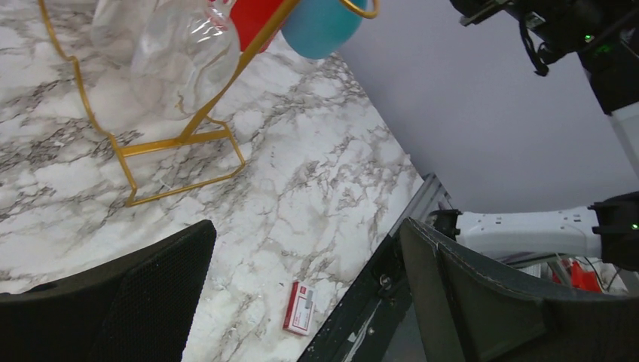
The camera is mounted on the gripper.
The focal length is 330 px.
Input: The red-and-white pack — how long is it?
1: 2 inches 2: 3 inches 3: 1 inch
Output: 2
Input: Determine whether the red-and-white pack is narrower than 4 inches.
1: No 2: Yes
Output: 2
